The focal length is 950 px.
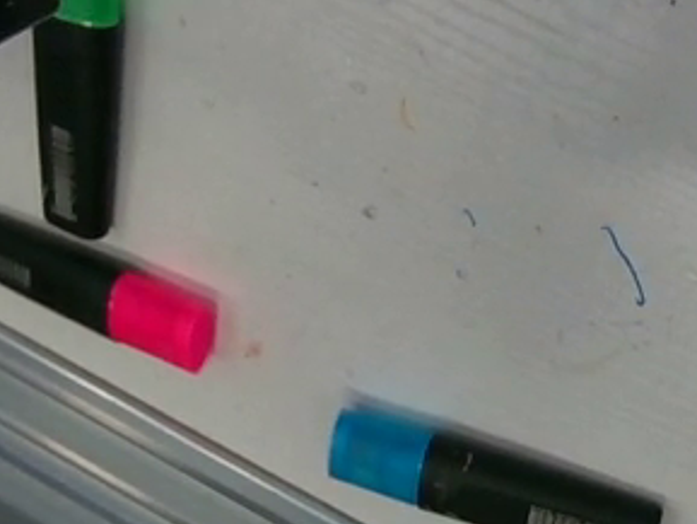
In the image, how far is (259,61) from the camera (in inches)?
10.93

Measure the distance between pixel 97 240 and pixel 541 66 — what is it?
16.9 cm

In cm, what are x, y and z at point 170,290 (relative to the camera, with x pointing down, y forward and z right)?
(1.0, 32.0, -5.9)

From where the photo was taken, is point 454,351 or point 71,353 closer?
point 454,351

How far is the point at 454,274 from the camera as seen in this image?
0.28 m

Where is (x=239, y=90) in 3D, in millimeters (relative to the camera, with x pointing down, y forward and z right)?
(-49, 285, -31)

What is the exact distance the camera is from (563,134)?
245 millimetres

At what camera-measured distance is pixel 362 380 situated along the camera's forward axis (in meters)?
0.31

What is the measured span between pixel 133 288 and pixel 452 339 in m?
0.11

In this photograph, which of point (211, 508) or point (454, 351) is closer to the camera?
point (454, 351)

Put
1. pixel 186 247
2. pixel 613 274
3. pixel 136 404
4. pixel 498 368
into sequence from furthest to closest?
pixel 136 404, pixel 186 247, pixel 498 368, pixel 613 274

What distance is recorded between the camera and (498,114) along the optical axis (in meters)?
0.25

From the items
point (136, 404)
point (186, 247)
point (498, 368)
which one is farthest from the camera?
point (136, 404)

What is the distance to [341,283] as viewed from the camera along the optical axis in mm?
295

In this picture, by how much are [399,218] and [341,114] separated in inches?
1.31

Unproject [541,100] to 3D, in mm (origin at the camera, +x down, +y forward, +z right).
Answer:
(-41, 244, 49)

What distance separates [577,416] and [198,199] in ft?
0.45

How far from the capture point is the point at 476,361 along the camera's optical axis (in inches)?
11.18

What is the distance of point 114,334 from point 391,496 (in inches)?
4.31

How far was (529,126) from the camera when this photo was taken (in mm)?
248

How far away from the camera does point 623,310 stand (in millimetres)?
256

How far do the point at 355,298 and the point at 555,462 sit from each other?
0.08 metres

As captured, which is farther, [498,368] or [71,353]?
[71,353]
